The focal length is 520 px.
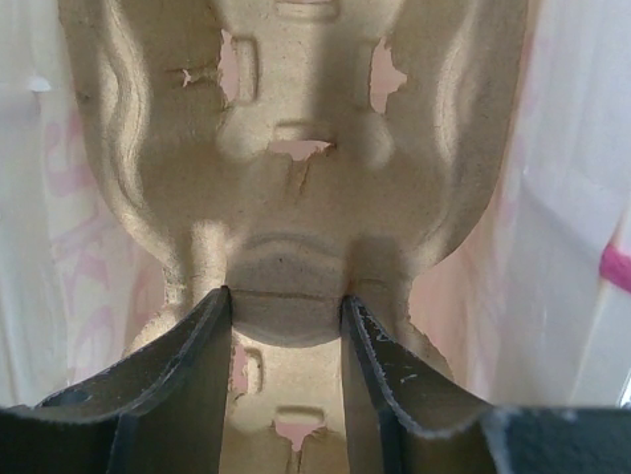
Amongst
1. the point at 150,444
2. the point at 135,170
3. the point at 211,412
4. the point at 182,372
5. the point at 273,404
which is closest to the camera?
the point at 150,444

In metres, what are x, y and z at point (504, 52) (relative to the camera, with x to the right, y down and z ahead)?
(0.042, -0.041, 0.115)

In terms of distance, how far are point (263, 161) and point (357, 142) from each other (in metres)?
0.030

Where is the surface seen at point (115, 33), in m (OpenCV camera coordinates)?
(-0.047, -0.047, 0.120)

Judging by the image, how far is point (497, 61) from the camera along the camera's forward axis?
116 millimetres

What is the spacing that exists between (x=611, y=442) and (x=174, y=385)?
0.065 meters

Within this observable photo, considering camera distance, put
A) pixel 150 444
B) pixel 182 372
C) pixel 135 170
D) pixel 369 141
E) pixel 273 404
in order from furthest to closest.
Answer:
1. pixel 273 404
2. pixel 369 141
3. pixel 135 170
4. pixel 182 372
5. pixel 150 444

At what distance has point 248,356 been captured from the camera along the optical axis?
0.188 meters

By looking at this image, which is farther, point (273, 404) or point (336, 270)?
point (273, 404)

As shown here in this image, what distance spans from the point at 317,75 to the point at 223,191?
4.5 centimetres

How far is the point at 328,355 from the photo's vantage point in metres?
0.186

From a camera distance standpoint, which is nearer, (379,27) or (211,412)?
(211,412)

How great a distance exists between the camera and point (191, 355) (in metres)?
0.095

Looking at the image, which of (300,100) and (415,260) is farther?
(300,100)

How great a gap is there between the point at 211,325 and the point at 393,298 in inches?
2.07

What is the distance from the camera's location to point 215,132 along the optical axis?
0.527 ft

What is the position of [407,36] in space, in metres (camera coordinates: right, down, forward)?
(0.024, -0.051, 0.133)

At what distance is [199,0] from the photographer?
13.9 cm

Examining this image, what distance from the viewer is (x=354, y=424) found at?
0.106 metres

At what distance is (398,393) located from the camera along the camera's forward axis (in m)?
0.079

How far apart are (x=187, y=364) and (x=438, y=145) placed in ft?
0.252

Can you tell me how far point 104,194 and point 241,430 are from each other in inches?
4.26

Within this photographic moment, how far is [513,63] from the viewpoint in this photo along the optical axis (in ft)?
0.380
